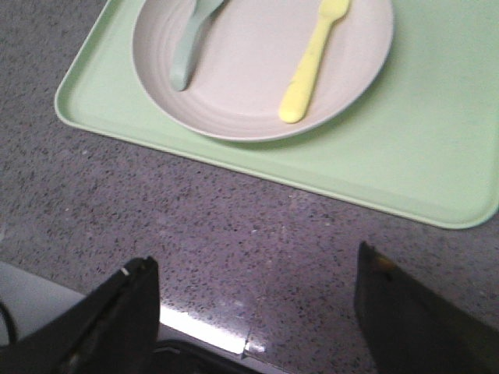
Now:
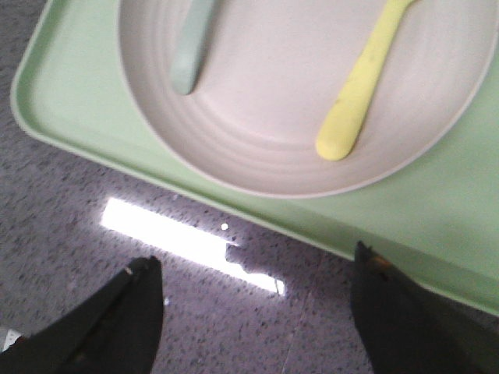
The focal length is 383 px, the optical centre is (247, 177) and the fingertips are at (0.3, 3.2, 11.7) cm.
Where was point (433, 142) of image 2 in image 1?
[356, 95]
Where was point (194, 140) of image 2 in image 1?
[189, 116]
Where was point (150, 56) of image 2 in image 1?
[155, 66]
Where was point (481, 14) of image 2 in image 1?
[381, 19]
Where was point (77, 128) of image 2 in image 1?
[102, 120]
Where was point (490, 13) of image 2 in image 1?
[386, 16]
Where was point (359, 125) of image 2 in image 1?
[308, 97]
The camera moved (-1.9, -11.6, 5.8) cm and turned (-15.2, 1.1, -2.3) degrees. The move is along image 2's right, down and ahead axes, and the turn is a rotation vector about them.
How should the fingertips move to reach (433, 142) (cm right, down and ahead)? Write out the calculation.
Match in image 1: (356, 95)
Lens distortion: small
Without the rotation = (356, 95) rotated by (15.2, -1.1, 2.3) degrees = (364, -15)
Shift in y = -15 − 142 = -157 px
Pixels from centre = -15 − 177 = -192 px
Depth = (focal length × move down − pixels from centre × move ahead) ÷ shift = (383 × (-11.6) − (-192) × 5.8) ÷ (-157) = (-4442.8 − (-1113.6)) ÷ (-157) = -3329.2 ÷ (-157) = 21.2 cm
Right of the camera = (x − centre x) × depth ÷ focal length = (433 − 247) × 21.2 ÷ 383 = 10.3 cm
Down from the camera = (y − centre y) × depth ÷ focal length = (142 − 177) × 21.2 ÷ 383 = -1.9 cm
Offset = (right, down, depth) − fingertips = (10.3, -1.9, 21.2) − (0.3, 3.2, 11.7) = (10.0, -5.1, 9.5) cm
Is that point where the fingertips would close? no
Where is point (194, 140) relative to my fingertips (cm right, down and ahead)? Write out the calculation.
Match in image 1: (189, 116)
Lens distortion: small
Without the rotation = (189, 116) rotated by (15.2, -1.1, 2.3) degrees = (181, 1)
Shift in y = 1 − 140 = -139 px
Pixels from centre = 1 − 177 = -176 px
Depth = (focal length × move down − pixels from centre × move ahead) ÷ shift = (383 × (-11.6) − (-176) × 5.8) ÷ (-139) = (-4442.8 − (-1020.8)) ÷ (-139) = -3422 ÷ (-139) = 24.6 cm
Right of the camera = (x − centre x) × depth ÷ focal length = (194 − 247) × 24.6 ÷ 383 = -3.4 cm
Down from the camera = (y − centre y) × depth ÷ focal length = (140 − 177) × 24.6 ÷ 383 = -2.4 cm
Offset = (right, down, depth) − fingertips = (-3.4, -2.4, 24.6) − (0.3, 3.2, 11.7) = (-3.7, -5.6, 12.9) cm
Is that point where the fingertips would close? no
